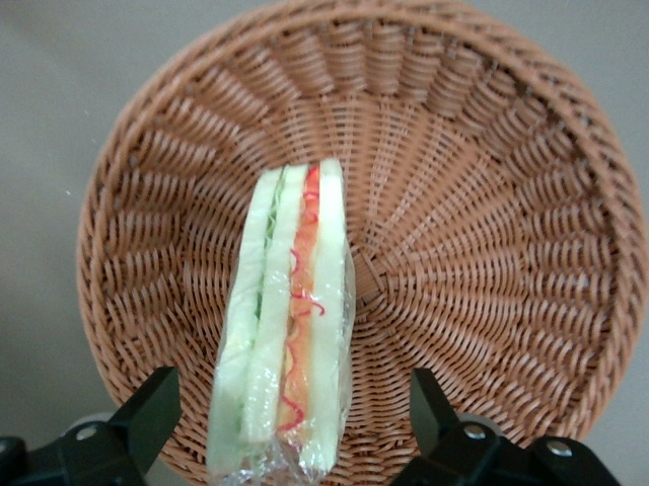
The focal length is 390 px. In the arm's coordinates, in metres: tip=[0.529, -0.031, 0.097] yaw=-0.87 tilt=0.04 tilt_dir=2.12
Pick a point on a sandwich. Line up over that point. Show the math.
Sandwich: at (289, 324)
Going straight down, the gripper lands at: (298, 373)
Gap right in the picture ≈ -0.003 m
Gap up in the picture ≈ 0.020 m
Picture right, in the arm's axes = (cos(yaw), sin(yaw)) = (cos(-0.87), sin(-0.87)) = (0.645, -0.764)
Picture up, in the arm's axes = (-sin(yaw), cos(yaw)) = (0.764, 0.645)
Move = gap right × picture right + gap up × picture up = -0.003 × (0.645, -0.764) + 0.020 × (0.764, 0.645) = (0.013, 0.015) m
Target = tip + move = (0.529, -0.031) + (0.013, 0.015) = (0.542, -0.016) m
Length of the move = √(0.013² + 0.015²) = 0.01985 m
Lined up before moving (within 0.02 m)? 0.01985 < 0.02, so yes
